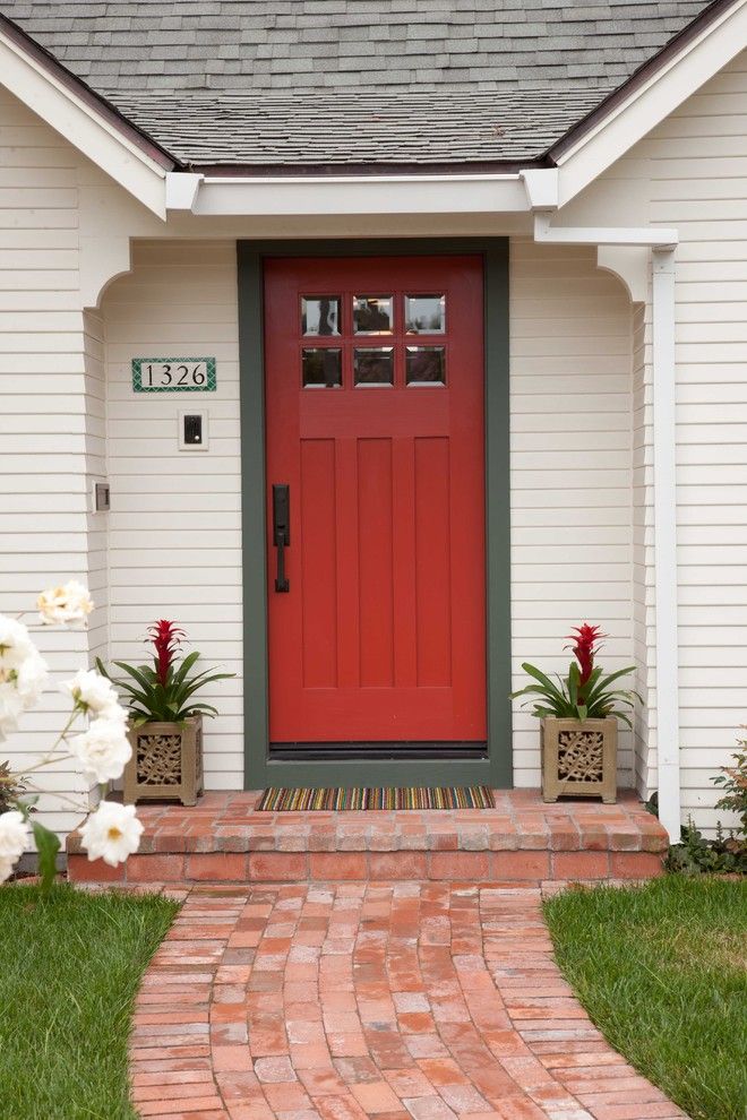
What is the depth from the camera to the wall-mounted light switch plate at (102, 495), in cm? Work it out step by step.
Edges: (101, 481), (101, 512)
Physical size across the line of sight ~ 13.5 cm
Size in pixels = 512 - 481 = 31 px
Focal length ~ 1240 px
Depth = focal length * physical size / size in pixels = 1240 * 13.5 / 31 = 540.0 cm
